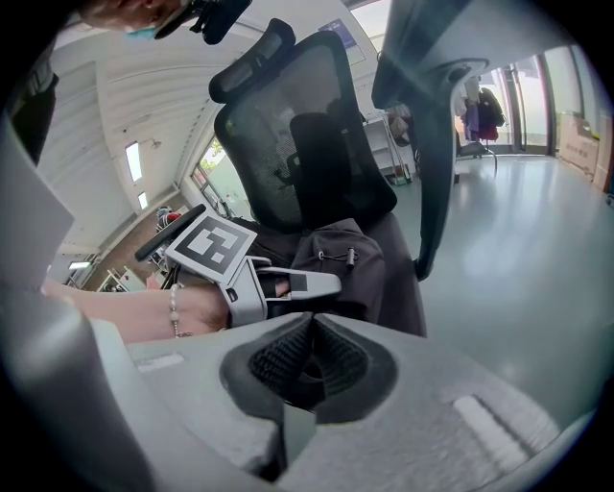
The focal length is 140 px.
Q: Distance from camera to the spot at column 347, row 275: does it exceed 9 centimeters?
A: Yes.
Q: Which is closest to the camera between the black office chair seen at column 297, row 144 and the spot at column 295, row 184? Reply in plain English.
A: Between the black office chair seen at column 297, row 144 and the spot at column 295, row 184, the one more in the foreground is the black office chair seen at column 297, row 144.
Q: Between the black office chair seen at column 297, row 144 and the spot at column 295, row 184, what's the distance in centimetres? Reply in plain English.
A: From the black office chair seen at column 297, row 144 to the spot at column 295, row 184 it is 12.1 centimeters.
Q: camera to the spot at column 286, row 190 distance pls
In centimetres, please. Reply in plain English.
A: In camera coordinates, the spot at column 286, row 190 has a depth of 46.7 centimeters.
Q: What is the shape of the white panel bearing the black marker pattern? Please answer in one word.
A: Square
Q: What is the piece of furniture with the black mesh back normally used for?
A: It is normally used for sitting, typically while working at a desk.
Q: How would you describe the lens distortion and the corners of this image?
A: Strong fisheye distortion with dark corners.
